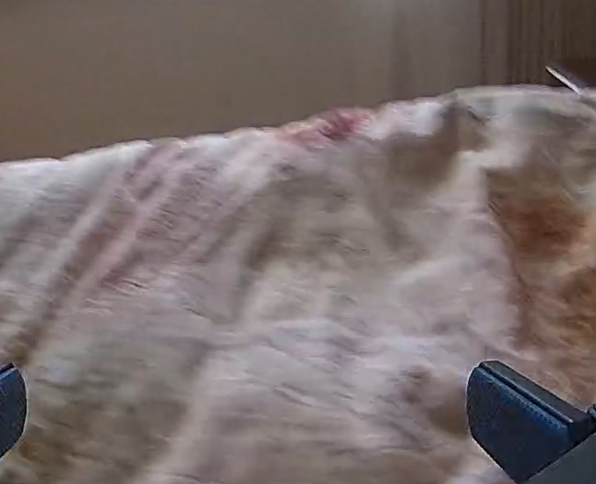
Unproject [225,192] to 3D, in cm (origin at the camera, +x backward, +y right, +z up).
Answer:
(-40.2, -4.2, 2.9)

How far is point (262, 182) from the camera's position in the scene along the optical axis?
0.404m

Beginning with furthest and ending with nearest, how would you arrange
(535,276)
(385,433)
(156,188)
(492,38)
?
(492,38) → (156,188) → (535,276) → (385,433)

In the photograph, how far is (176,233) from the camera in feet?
1.237

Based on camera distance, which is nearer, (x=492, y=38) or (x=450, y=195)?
(x=450, y=195)

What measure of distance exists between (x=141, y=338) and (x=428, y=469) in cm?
14.4

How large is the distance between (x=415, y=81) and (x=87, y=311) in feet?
4.393

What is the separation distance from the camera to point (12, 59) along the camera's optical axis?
5.091ft

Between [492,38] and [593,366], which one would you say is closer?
[593,366]

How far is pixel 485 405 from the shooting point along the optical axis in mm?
125

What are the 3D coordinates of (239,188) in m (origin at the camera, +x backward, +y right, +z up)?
(-0.402, -0.034, 0.031)

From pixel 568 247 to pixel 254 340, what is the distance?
0.174 metres

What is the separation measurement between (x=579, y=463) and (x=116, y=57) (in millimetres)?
1644

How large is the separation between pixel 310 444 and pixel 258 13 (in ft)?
4.747

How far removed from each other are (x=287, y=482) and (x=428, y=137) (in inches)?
9.81

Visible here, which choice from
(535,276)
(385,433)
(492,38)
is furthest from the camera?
(492,38)

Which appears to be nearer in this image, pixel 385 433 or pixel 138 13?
pixel 385 433

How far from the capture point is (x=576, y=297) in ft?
1.062

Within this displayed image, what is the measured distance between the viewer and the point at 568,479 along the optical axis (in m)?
0.074

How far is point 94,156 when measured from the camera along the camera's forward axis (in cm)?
47.4

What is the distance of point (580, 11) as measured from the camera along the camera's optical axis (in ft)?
4.597

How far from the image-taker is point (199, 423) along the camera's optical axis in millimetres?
271

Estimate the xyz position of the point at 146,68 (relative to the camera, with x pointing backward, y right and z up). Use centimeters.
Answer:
(-159.9, -36.3, 42.0)
